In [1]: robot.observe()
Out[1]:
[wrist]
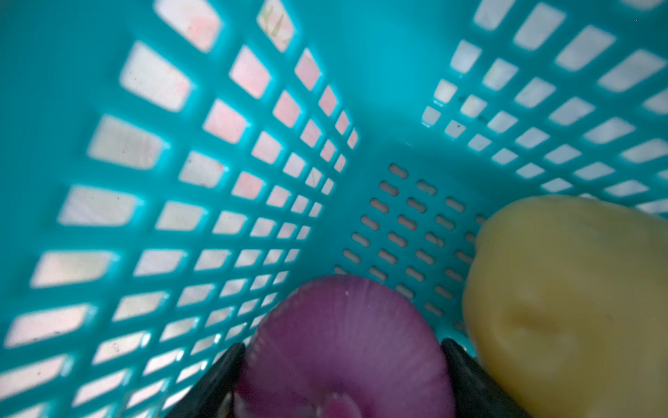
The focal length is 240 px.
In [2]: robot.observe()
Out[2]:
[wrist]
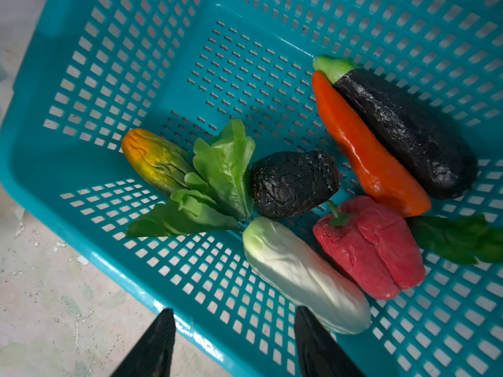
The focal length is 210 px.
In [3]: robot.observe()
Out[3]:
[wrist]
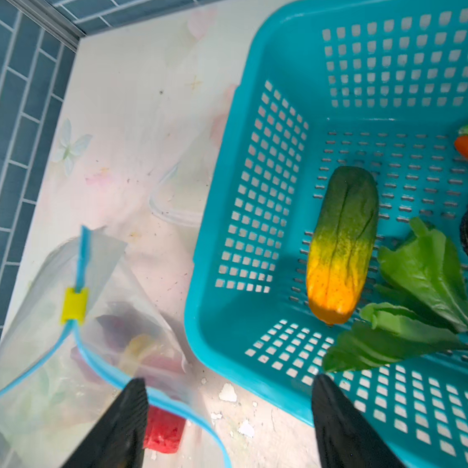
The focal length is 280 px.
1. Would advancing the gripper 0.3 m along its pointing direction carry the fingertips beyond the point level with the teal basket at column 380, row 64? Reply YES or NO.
YES
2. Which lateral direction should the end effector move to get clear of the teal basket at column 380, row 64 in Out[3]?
left
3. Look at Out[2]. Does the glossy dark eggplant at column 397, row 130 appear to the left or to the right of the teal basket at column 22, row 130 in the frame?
right
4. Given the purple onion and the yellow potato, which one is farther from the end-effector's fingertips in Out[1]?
yellow potato
